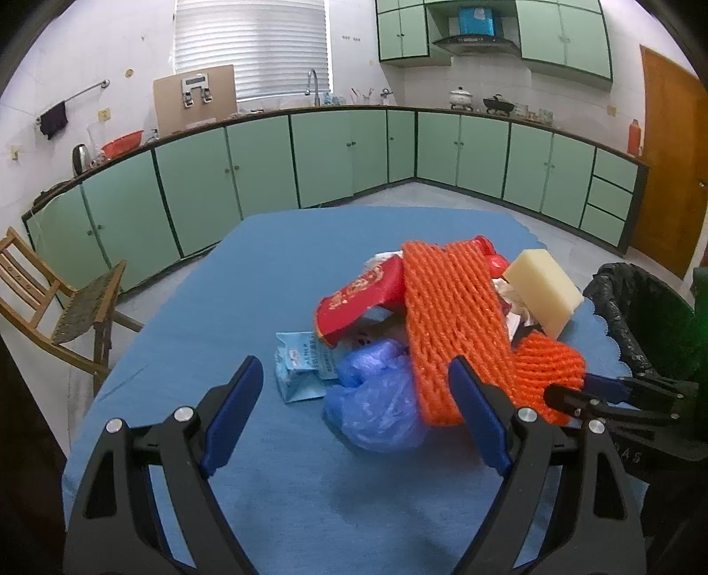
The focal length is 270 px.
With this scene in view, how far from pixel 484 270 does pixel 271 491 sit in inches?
8.45

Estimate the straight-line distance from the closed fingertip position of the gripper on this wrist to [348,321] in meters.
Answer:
0.056

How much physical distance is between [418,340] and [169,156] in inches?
62.16

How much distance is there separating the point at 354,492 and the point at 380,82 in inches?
129.12

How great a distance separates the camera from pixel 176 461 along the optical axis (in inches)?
1.90

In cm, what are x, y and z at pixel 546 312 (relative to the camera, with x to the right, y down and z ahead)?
(16.8, 2.0, 19.8)

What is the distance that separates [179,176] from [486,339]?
161.0 cm

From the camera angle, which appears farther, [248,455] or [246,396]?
[248,455]

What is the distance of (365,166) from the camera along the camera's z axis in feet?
6.818

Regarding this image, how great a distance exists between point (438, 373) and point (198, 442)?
113mm

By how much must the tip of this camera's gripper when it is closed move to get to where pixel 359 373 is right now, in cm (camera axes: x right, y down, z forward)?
(0.2, 2.2, 4.8)

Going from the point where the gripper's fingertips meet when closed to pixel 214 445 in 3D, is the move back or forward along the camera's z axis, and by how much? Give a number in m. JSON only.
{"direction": "back", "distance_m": 0.067}

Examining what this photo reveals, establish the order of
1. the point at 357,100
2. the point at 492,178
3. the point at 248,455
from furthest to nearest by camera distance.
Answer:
1. the point at 357,100
2. the point at 492,178
3. the point at 248,455

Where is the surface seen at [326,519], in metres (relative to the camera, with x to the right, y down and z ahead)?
(-0.019, 0.142, 0.122)

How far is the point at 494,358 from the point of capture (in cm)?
13.9

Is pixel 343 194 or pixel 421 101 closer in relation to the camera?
pixel 343 194

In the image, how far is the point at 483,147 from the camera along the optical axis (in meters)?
1.903

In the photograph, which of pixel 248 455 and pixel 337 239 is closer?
pixel 248 455

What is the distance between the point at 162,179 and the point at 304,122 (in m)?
0.971

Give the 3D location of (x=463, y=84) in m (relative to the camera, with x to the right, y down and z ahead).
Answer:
(1.116, -2.153, 2.086)

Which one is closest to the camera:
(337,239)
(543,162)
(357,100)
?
(337,239)

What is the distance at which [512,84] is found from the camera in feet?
5.625

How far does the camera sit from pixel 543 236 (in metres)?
1.573

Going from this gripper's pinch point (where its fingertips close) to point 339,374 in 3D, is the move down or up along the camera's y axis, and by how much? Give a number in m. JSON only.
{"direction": "down", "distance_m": 0.029}

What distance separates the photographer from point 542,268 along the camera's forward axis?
0.199 metres

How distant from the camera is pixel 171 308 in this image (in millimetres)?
299

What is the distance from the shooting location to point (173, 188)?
1175 mm
